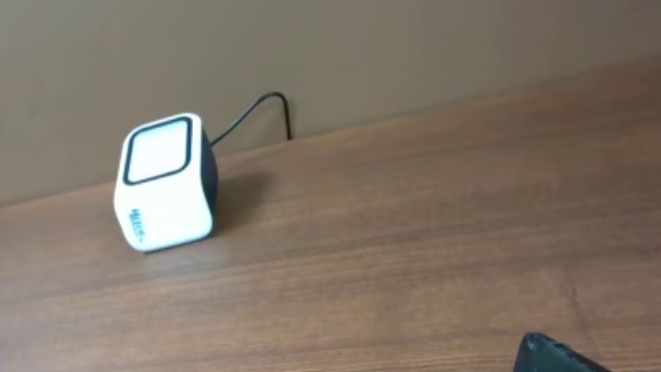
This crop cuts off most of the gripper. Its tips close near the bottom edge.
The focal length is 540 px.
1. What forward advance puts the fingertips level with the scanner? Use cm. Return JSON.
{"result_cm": 36.3}
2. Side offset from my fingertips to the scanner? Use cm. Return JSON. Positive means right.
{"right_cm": -8.0}
